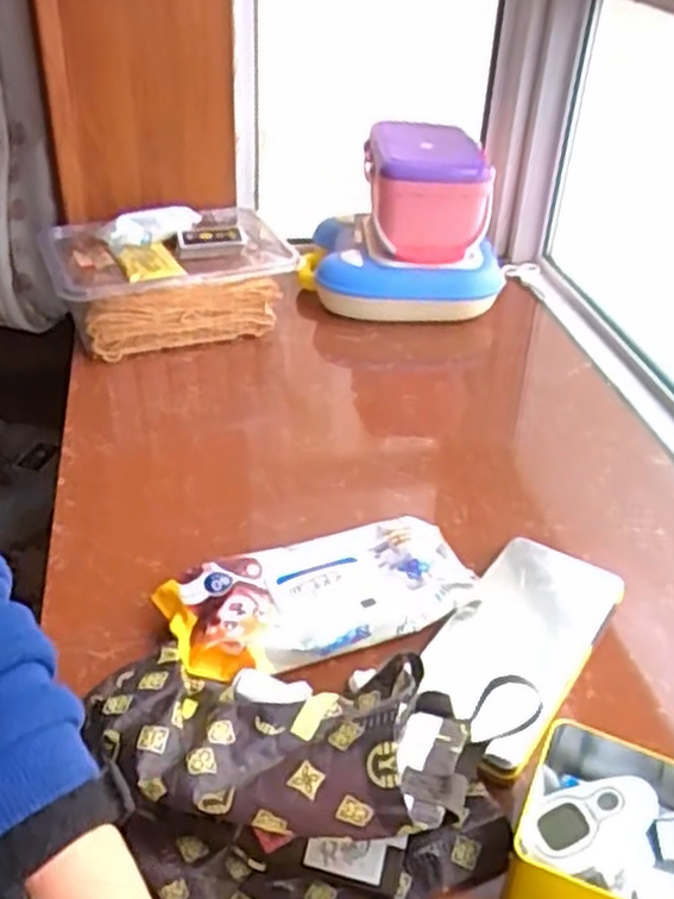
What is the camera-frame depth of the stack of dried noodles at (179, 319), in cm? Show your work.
Opposite edges: (78, 333), (282, 297)
Actual size across the line of sight: about 29.0 cm
Size in the image = sqrt((282 - 78)^2 + (333 - 297)^2) = 207 px
Focal length: about 870 px
Depth = focal length * actual size / size in the image = 870 * 29.0 / 207 = 121.9 cm
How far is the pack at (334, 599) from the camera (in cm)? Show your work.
Opposite edges: (171, 636), (466, 566)
Actual size across the line of sight: about 27.6 cm
Size in the image = sqrt((466 - 171)^2 + (636 - 566)^2) = 303 px
Depth = focal length * actual size / size in the image = 870 * 27.6 / 303 = 79.2 cm
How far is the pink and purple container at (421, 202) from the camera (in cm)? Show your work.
Opposite edges: (429, 123), (429, 265)
Actual size across the line of sight: about 21.9 cm
Size in the image = 265 - 123 = 142 px
Depth = focal length * actual size / size in the image = 870 * 21.9 / 142 = 134.2 cm
